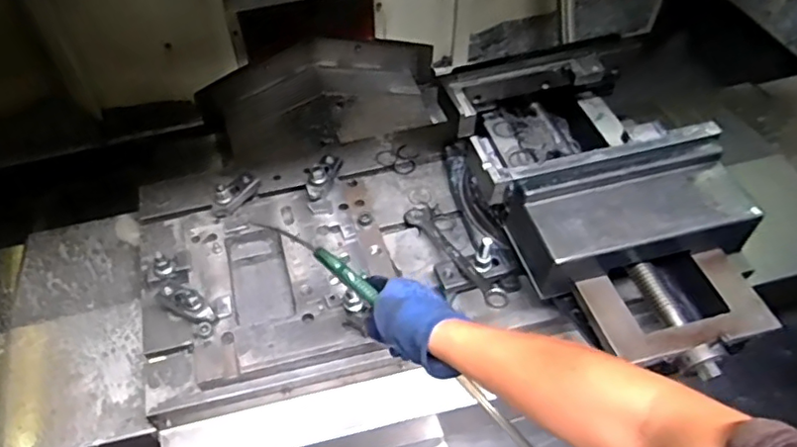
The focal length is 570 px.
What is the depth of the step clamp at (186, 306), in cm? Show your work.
Opposite edges: (160, 289), (217, 320)
Real span across the line of sight ~ 10.3 cm
Apparent span = sqrt((217 - 160)**2 + (320 - 289)**2) = 65 px
Distance from the camera = focal length * real span / apparent span = 570 * 10.3 / 65 = 90.3 cm
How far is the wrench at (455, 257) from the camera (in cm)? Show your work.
Opposite edges: (409, 209), (507, 304)
Real span across the line of sight ~ 22.6 cm
Apparent span = sqrt((507 - 409)**2 + (304 - 209)**2) = 136 px
Distance from the camera = focal length * real span / apparent span = 570 * 22.6 / 136 = 94.7 cm
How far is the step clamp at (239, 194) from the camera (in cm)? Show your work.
Opposite edges: (211, 206), (261, 182)
Real span across the line of sight ~ 9.9 cm
Apparent span = sqrt((261 - 211)**2 + (206 - 182)**2) = 55 px
Distance from the camera = focal length * real span / apparent span = 570 * 9.9 / 55 = 102.6 cm
